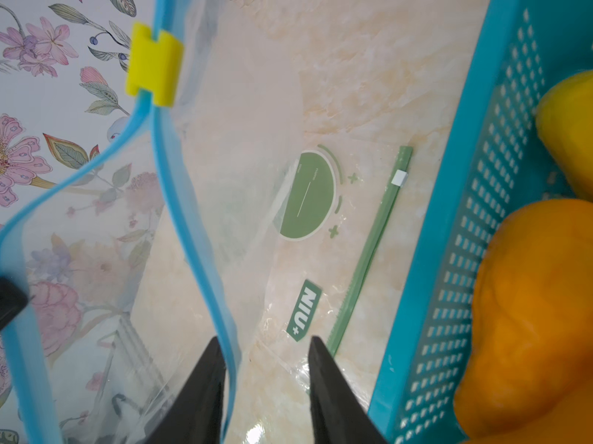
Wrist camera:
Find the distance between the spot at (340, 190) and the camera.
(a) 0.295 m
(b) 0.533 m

(a) 0.295 m

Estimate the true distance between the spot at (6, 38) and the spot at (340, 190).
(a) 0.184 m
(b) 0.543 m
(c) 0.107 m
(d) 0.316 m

(b) 0.543 m

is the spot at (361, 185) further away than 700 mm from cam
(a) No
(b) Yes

(a) No

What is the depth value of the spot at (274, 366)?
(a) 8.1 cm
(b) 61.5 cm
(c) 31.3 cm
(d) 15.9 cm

(c) 31.3 cm

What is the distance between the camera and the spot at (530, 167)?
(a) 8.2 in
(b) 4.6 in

(a) 8.2 in

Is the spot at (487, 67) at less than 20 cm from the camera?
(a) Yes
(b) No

(a) Yes

